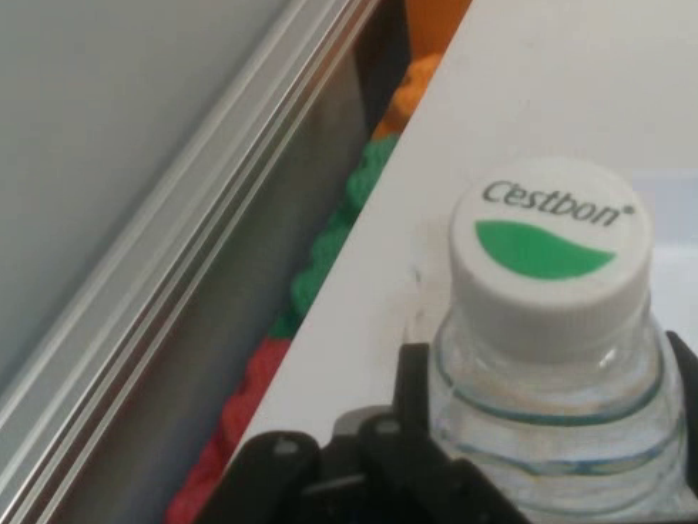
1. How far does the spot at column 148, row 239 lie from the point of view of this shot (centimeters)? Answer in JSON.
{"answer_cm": 72.5}
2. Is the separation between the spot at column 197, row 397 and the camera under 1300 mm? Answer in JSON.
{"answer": true}
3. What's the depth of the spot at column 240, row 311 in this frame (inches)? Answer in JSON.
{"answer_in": 39.3}
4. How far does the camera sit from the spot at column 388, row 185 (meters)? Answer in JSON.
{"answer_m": 0.669}
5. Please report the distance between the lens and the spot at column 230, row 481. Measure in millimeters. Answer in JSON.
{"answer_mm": 126}
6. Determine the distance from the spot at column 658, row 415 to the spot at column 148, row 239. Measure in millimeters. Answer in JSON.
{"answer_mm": 617}
